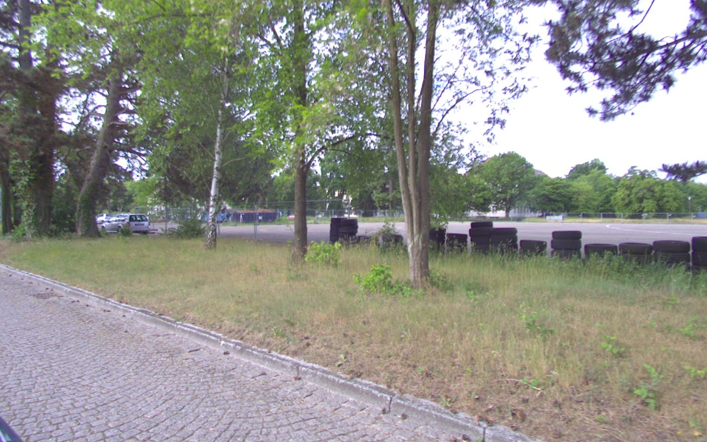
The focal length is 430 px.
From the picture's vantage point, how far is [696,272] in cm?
767

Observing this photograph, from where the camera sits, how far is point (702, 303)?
570cm

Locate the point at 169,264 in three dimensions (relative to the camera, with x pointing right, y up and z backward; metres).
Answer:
(-4.43, -1.01, -10.24)

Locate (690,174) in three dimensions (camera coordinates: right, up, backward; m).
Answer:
(5.80, 0.79, -7.65)

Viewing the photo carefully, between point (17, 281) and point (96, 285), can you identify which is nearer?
point (96, 285)

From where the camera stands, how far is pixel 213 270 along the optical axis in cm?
938

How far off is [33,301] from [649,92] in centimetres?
1117

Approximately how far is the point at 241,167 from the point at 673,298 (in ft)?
41.1

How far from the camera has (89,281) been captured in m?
8.65

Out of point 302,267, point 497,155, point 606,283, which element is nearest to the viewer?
point 497,155

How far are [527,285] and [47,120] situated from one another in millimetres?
17833

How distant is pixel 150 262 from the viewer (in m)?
10.4

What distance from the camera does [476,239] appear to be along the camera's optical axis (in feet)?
38.1

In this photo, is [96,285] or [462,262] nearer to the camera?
[96,285]

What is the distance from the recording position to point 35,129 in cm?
1508

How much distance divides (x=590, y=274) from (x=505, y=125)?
293cm

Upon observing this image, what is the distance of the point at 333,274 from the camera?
27.4 feet

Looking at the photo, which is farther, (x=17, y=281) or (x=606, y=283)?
(x=17, y=281)

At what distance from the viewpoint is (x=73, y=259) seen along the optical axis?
37.4ft

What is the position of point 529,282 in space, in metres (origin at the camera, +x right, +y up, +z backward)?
(2.84, -0.96, -7.13)

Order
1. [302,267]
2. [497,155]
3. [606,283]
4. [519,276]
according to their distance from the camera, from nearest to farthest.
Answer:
[497,155], [606,283], [519,276], [302,267]

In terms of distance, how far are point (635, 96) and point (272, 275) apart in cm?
714

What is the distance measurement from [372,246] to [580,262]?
15.3 feet
